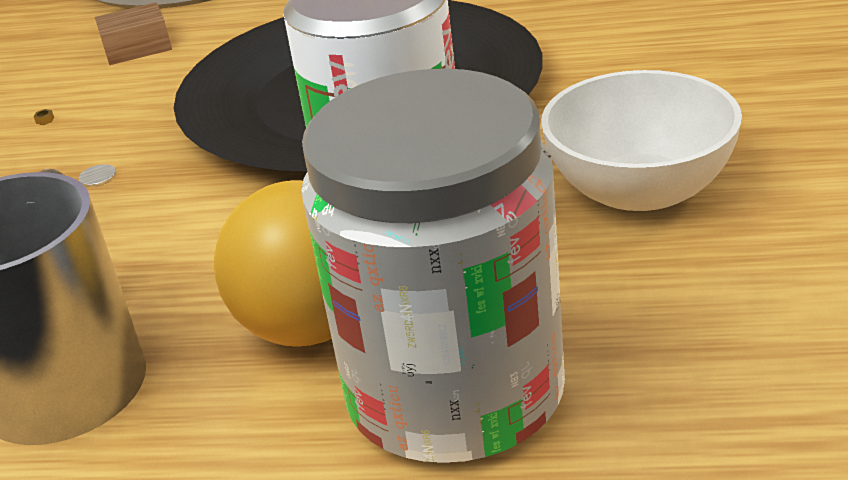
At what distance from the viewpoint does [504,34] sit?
65.4 centimetres

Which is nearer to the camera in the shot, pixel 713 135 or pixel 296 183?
pixel 296 183

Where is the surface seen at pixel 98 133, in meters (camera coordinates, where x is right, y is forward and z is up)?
(-0.185, 0.638, 0.061)

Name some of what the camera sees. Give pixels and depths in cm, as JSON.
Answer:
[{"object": "block", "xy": [133, 33], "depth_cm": 70.8}, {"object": "mug", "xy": [59, 315], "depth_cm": 40.6}]

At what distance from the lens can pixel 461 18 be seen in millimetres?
681

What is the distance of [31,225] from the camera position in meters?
0.45

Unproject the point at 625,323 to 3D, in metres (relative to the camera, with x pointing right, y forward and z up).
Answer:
(0.081, 0.451, -0.034)

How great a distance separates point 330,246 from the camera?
356 mm

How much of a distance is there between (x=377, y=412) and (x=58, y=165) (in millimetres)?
306

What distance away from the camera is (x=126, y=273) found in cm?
52.0

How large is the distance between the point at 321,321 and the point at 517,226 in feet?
0.37

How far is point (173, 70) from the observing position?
69.6 centimetres

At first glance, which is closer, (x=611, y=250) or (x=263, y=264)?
(x=263, y=264)

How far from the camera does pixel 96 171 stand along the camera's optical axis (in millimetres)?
598

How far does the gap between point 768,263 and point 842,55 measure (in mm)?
198

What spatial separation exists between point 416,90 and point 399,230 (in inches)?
2.41

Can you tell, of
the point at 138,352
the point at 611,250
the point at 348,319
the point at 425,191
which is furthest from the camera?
the point at 611,250

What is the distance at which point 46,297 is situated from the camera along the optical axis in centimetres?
40.0
